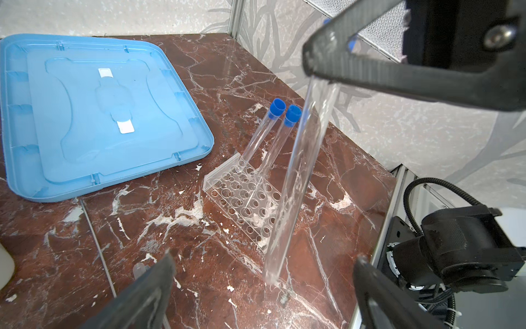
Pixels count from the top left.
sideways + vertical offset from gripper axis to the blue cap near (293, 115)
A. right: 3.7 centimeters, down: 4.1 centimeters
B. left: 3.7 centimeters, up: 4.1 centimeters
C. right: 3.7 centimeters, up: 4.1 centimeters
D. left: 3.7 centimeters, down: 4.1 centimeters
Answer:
C
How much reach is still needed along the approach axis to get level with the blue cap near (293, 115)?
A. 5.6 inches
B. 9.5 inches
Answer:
A
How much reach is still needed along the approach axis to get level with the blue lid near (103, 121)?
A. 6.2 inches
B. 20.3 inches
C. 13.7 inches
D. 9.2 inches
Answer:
D
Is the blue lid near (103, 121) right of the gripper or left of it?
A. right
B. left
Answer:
B
